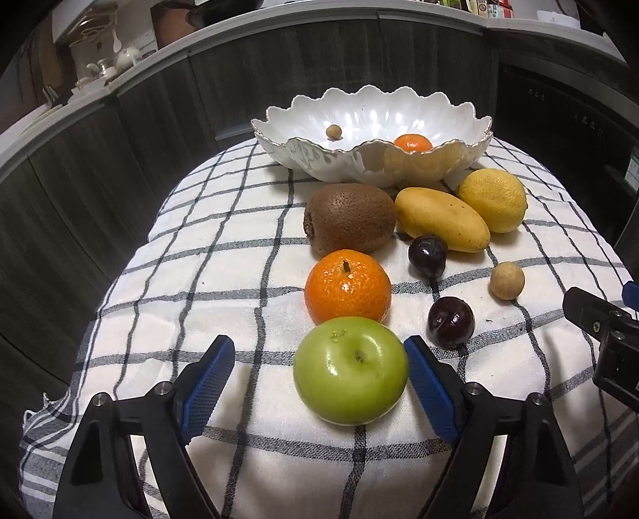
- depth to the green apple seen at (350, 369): 8 cm
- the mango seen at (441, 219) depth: 16 cm
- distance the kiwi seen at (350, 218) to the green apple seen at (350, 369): 9 cm
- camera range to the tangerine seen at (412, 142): 22 cm
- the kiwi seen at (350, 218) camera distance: 15 cm
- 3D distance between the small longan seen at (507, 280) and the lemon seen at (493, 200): 7 cm
